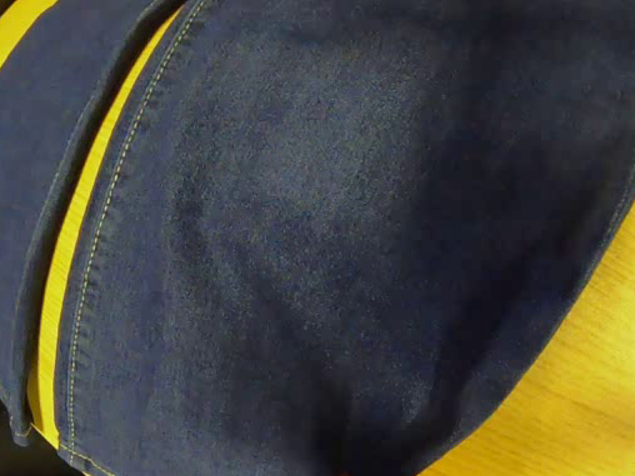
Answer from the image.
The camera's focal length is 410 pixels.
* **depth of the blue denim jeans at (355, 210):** 12 cm
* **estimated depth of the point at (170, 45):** 15 cm
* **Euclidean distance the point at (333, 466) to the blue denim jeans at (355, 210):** 10 cm
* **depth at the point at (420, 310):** 11 cm
